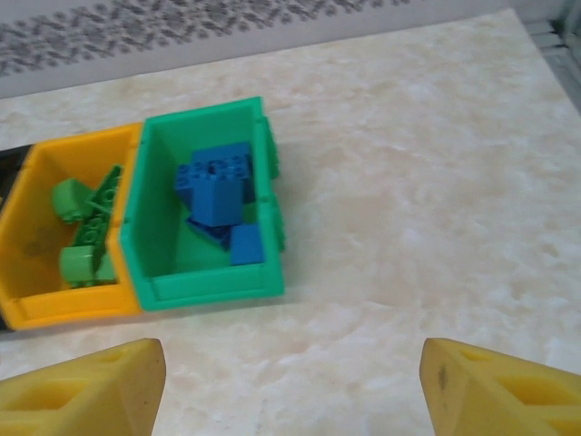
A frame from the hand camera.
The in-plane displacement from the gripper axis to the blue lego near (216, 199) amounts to 62 millimeters to the left and 41 millimeters down.
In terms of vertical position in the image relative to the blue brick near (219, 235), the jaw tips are further down.
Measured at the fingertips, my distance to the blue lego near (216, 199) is 223 millimeters.
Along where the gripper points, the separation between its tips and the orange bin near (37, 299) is 174 millimeters.
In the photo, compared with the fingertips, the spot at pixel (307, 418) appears lower.
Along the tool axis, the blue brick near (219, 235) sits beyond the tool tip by 222 millimeters.
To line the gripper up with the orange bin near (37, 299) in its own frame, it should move 215 millimeters to the left and 117 millimeters down.
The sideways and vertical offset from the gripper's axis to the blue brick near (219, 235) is 65 millimeters to the left and 82 millimeters down.
